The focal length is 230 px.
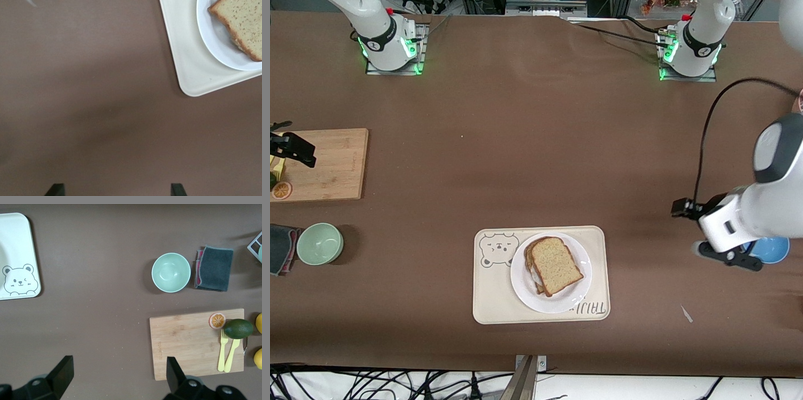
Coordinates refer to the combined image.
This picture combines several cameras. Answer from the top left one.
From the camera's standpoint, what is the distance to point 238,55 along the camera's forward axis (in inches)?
17.41

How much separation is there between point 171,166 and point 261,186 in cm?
23.9

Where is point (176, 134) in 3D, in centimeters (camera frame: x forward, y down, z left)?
(46.7, 7.5, -9.3)

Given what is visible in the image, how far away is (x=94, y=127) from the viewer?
1.426ft

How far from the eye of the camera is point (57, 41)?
1.280ft

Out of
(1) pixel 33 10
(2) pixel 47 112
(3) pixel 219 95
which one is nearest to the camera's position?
(1) pixel 33 10

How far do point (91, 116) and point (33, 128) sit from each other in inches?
4.21

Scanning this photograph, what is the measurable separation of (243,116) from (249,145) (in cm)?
7.3

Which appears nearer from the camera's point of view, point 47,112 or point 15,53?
point 15,53

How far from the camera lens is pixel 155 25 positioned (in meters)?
0.411

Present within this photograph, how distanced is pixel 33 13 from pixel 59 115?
0.178 m

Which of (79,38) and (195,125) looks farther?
(195,125)

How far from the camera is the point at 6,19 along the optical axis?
370 millimetres

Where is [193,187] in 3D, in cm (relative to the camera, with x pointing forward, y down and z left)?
(50.3, 20.1, -13.9)

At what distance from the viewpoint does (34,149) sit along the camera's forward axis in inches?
16.75

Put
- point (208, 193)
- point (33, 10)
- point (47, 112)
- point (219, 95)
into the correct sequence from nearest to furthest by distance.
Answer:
point (33, 10)
point (47, 112)
point (219, 95)
point (208, 193)

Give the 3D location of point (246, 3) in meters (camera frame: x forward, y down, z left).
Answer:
(0.373, -0.154, -0.187)

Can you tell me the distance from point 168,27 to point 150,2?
53mm

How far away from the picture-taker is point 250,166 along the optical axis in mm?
515

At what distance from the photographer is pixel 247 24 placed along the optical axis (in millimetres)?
381

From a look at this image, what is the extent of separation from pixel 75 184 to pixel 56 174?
43 mm

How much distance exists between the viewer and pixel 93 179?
0.459 m

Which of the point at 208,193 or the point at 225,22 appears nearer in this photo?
the point at 225,22
